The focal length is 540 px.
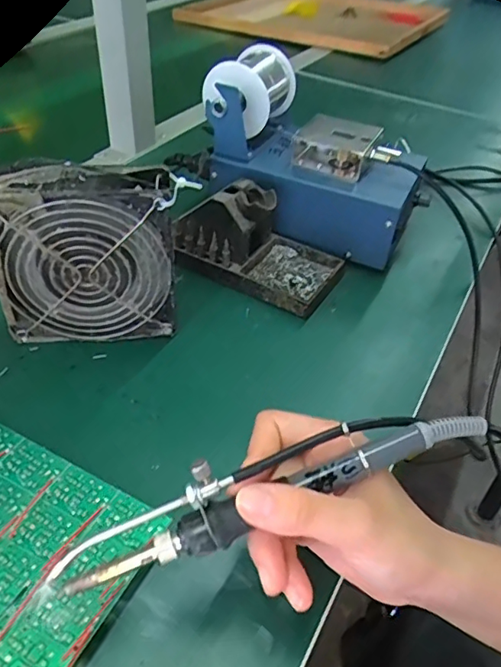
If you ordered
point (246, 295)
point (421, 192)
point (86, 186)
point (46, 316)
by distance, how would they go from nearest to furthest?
point (86, 186), point (46, 316), point (246, 295), point (421, 192)

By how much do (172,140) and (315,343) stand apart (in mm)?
398

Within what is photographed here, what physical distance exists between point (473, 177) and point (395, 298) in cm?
25.6

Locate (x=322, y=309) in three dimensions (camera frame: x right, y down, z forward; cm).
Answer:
(6.0, -2.0, 45.2)

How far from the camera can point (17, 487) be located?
0.300 metres

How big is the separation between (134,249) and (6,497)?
0.551 feet

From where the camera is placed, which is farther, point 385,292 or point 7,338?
point 385,292

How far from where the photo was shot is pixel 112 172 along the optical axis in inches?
13.93

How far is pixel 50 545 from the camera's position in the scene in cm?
27.7

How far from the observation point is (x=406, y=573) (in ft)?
0.770

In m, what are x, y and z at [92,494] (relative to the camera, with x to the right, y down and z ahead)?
(-0.087, 0.089, 0.299)

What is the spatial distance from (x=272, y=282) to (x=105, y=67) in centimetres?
32.7

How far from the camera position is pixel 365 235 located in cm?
47.3

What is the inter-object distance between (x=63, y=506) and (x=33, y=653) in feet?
0.234

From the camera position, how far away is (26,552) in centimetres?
27.4

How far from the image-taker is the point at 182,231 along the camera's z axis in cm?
46.7

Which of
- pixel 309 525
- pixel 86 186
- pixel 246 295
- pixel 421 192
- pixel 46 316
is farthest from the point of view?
pixel 421 192

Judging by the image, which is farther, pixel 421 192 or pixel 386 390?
pixel 421 192

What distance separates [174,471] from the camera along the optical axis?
33.2 cm

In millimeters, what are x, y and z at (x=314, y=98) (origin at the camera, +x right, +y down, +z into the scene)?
(110, -407, 942)

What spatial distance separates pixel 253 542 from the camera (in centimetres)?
24.7

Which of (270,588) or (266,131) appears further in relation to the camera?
(266,131)

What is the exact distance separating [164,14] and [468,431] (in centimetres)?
125.2
